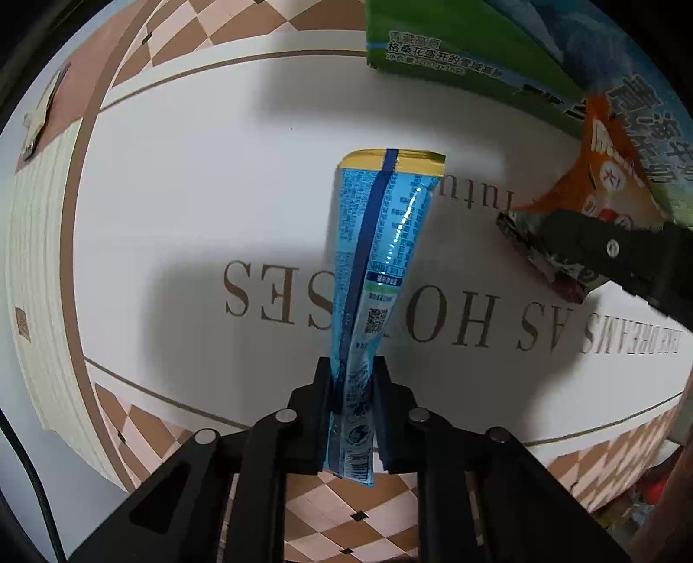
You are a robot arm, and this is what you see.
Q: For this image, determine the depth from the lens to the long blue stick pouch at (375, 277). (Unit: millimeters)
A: The depth is 95 mm.
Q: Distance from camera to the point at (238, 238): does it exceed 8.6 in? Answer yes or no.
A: no
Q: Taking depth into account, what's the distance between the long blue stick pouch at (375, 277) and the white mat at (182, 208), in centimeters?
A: I get 10.8 cm.
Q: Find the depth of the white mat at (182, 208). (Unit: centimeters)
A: Close to 11.7 cm.
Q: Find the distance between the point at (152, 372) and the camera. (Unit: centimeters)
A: It's 13.7 cm away.
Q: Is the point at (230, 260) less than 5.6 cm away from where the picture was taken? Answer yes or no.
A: no
